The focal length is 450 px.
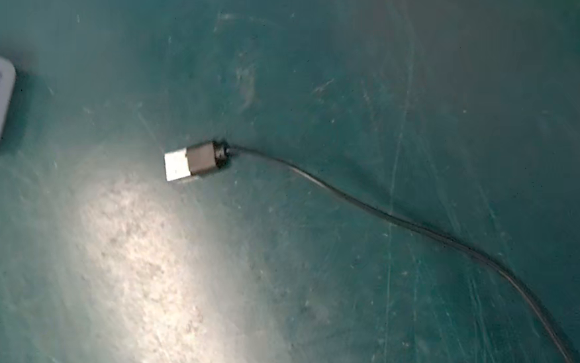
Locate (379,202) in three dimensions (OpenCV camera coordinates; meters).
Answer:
(0.038, 0.007, 0.192)

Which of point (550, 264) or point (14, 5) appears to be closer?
point (550, 264)

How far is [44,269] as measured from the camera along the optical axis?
0.757 ft

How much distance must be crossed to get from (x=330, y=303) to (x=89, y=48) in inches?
7.08

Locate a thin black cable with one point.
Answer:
(408, 224)

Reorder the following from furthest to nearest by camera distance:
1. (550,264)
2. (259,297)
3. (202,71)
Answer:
(202,71), (259,297), (550,264)

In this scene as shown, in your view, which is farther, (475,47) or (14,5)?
(14,5)

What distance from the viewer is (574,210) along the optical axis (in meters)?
0.174

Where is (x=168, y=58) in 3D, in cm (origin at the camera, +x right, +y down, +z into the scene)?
(-6.3, -6.0, 22.8)

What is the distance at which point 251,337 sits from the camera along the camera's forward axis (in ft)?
0.653

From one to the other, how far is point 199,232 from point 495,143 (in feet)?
0.443

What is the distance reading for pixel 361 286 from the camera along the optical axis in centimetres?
19.0

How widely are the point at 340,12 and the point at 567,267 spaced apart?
138 millimetres

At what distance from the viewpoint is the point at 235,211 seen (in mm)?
208

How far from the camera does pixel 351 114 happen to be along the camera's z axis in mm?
200

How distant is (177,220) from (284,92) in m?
0.077

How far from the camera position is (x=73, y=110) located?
23.9 cm

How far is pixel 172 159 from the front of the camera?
0.712ft
